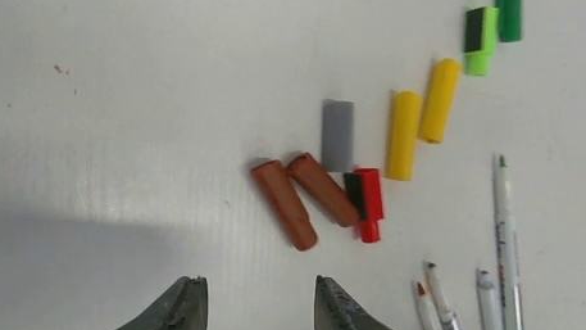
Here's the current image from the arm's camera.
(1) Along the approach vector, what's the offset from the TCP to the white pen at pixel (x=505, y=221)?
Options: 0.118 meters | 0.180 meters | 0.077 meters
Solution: 0.118 meters
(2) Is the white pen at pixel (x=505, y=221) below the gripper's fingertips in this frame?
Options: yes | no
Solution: no
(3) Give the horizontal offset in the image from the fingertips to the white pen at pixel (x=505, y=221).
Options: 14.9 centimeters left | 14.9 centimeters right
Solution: 14.9 centimeters right
